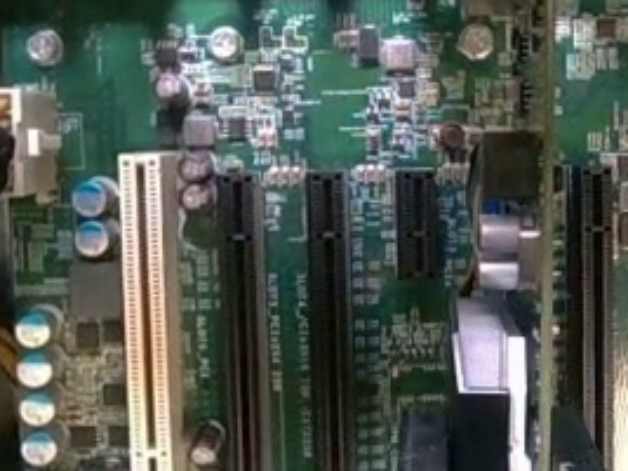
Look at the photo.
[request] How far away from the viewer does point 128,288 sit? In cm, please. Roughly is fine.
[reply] Around 21 centimetres
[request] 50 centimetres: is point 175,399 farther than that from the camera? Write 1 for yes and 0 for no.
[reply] 0
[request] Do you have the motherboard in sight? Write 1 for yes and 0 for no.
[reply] 1
